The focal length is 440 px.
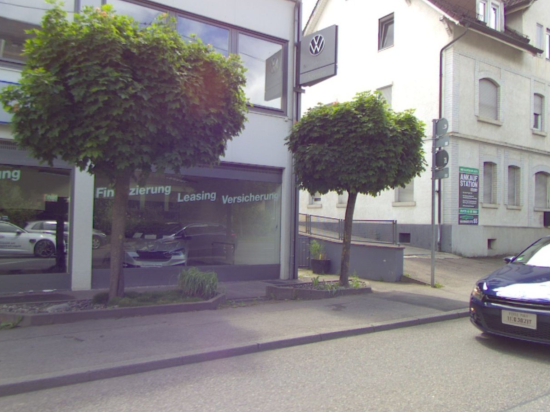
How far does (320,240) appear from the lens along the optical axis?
44.5 feet

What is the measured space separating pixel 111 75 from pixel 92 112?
0.63m

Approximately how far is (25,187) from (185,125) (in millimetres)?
9669

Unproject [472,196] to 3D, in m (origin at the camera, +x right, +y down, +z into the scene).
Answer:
(7.22, -0.32, 17.30)

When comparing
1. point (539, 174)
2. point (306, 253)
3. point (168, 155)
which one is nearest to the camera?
point (168, 155)

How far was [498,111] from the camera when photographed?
718 inches

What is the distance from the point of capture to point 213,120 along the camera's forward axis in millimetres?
6689

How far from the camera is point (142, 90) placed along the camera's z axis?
567 centimetres

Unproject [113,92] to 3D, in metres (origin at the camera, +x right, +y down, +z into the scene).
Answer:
(-2.05, -1.38, 5.46)

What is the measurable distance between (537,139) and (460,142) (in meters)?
5.46

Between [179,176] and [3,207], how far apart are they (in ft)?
36.7

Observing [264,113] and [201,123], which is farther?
[264,113]

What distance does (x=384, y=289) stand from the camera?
28.6 feet

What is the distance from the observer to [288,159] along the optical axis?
39.1 feet

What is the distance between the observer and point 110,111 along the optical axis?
560 centimetres

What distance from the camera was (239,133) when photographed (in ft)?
36.3

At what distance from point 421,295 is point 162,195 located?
37.4 ft

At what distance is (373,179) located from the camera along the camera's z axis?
10.4 meters

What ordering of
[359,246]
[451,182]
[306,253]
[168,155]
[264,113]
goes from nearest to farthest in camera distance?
[168,155] < [264,113] < [359,246] < [306,253] < [451,182]

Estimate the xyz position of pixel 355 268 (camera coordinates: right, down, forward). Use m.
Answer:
(2.12, 1.61, 12.13)

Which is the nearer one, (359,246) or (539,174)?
(359,246)

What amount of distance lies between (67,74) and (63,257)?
4315mm

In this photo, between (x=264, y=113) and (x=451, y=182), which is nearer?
(x=264, y=113)
